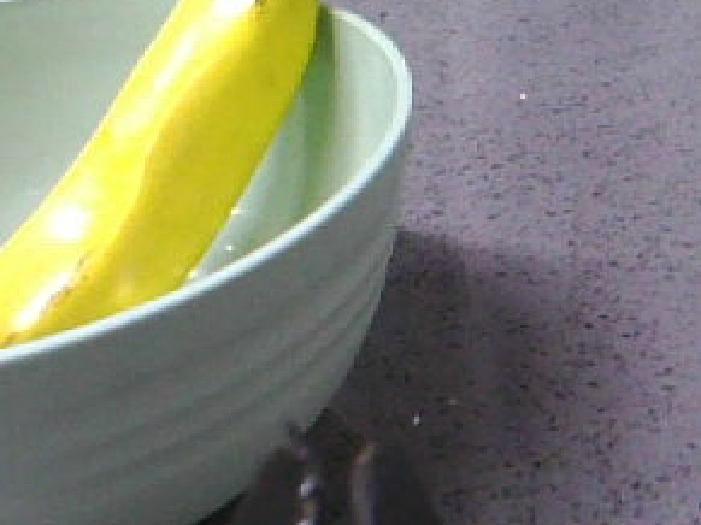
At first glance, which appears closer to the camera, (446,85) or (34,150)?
(34,150)

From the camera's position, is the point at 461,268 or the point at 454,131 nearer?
the point at 461,268

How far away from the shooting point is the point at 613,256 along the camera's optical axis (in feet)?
1.21

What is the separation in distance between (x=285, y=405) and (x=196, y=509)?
1.09 inches

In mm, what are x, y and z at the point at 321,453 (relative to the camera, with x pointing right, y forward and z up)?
(-7, 301, -48)

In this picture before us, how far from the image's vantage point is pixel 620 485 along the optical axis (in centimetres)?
28.4

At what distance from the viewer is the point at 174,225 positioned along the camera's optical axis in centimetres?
29.3

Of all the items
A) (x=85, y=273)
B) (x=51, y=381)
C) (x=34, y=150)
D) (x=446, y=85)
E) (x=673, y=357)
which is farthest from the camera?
(x=446, y=85)

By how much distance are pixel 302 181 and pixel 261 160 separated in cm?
2.4

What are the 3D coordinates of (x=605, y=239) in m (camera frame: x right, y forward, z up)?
(0.081, 0.378, 0.007)

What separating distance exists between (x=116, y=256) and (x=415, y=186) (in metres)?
0.16

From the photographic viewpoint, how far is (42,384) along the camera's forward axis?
0.640 ft

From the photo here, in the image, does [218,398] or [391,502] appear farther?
[218,398]

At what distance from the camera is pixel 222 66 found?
296 mm

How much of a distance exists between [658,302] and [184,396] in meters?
0.18

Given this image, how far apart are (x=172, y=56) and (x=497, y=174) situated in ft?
0.52

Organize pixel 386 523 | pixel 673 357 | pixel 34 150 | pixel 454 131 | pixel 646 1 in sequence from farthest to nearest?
pixel 646 1 → pixel 454 131 → pixel 34 150 → pixel 673 357 → pixel 386 523

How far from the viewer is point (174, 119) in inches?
11.61

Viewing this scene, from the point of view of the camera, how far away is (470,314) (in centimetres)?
35.0

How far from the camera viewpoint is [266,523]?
0.10 m

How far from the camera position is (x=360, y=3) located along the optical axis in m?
0.59

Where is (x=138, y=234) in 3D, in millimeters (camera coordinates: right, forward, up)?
(-52, 288, 7)
